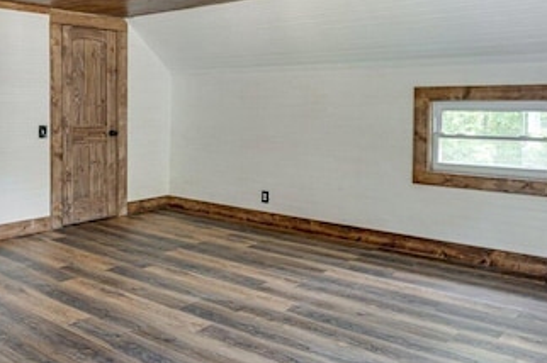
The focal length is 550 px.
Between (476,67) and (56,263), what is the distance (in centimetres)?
394

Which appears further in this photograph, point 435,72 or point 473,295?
point 435,72

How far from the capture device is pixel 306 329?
11.3ft

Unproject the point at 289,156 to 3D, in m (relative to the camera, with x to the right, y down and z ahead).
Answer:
(0.17, -0.28, 5.96)

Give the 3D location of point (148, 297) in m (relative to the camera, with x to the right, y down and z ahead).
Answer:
(-0.88, 0.80, 3.95)

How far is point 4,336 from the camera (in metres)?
3.28

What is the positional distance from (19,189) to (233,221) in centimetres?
230

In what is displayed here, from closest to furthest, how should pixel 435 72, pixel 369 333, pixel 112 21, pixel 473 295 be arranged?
pixel 369 333 → pixel 473 295 → pixel 435 72 → pixel 112 21

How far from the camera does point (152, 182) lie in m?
6.85

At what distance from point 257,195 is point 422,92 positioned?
2209 millimetres

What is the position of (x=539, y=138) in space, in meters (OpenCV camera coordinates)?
(2.16, -0.37, 4.55)

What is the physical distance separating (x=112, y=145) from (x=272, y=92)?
1956mm

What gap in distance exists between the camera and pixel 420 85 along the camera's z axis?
502 cm

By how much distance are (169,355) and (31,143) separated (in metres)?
3.35

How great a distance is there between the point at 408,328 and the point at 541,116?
2.24m

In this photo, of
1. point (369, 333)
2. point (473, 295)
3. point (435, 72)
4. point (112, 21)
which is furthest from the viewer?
point (112, 21)

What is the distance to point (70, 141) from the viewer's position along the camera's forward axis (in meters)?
5.89

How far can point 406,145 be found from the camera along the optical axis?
5.15 metres

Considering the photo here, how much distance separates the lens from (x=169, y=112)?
273 inches

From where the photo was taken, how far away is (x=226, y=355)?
10.2ft

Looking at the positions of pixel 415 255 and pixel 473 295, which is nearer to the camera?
pixel 473 295

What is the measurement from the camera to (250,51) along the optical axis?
18.7 feet

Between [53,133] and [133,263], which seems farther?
[53,133]
